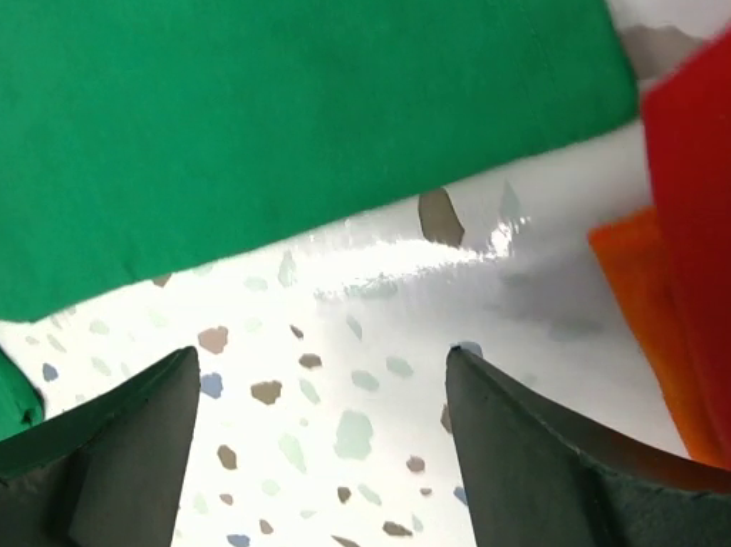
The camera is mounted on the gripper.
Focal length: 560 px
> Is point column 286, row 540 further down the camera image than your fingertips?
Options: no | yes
yes
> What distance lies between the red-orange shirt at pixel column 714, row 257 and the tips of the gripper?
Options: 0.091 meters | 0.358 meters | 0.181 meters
0.091 meters
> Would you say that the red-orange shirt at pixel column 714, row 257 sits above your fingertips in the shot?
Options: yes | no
yes
